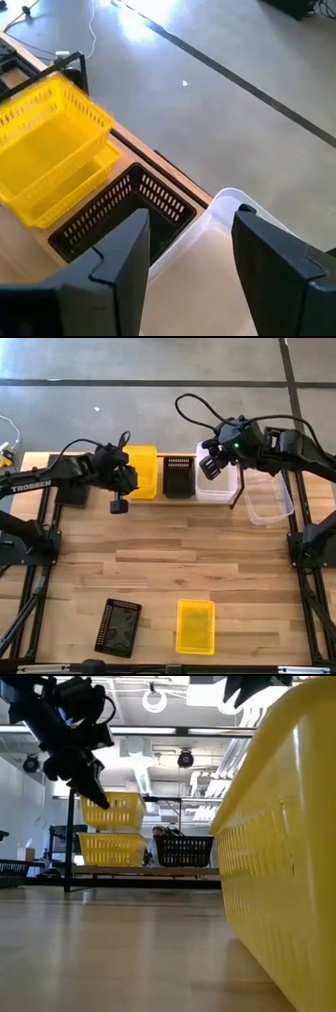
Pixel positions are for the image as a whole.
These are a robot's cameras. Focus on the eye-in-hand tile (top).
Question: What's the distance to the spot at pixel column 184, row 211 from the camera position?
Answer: 0.44 meters

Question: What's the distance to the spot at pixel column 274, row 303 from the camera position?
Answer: 0.07 meters

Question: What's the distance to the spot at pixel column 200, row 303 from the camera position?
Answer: 0.40 meters

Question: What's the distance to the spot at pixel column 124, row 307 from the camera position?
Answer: 0.07 meters

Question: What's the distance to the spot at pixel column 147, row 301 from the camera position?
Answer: 0.39 meters

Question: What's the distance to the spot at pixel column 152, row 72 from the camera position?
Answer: 1.92 meters

